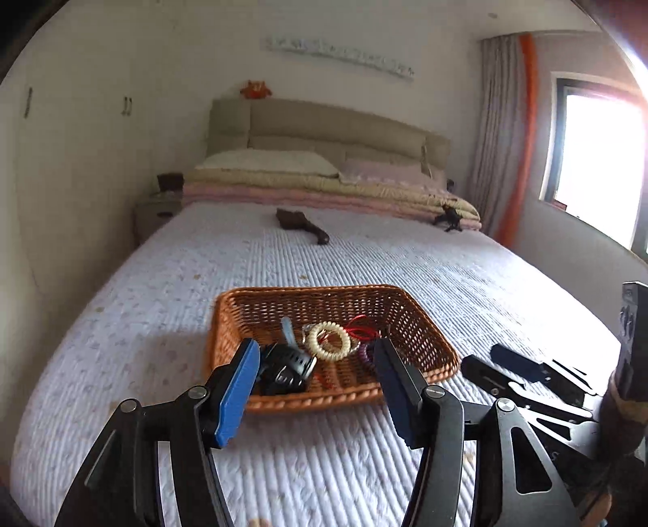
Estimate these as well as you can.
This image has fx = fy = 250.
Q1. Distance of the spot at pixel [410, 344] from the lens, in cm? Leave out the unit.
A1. 33.9

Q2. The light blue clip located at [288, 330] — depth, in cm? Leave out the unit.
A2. 33.6

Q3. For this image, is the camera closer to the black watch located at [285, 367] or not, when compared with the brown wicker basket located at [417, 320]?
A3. Yes

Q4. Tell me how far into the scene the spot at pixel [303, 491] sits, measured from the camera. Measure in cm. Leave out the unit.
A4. 16.8

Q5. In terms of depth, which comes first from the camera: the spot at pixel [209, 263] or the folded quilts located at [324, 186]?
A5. spot at pixel [209, 263]

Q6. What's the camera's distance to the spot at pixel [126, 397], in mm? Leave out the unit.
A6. 207

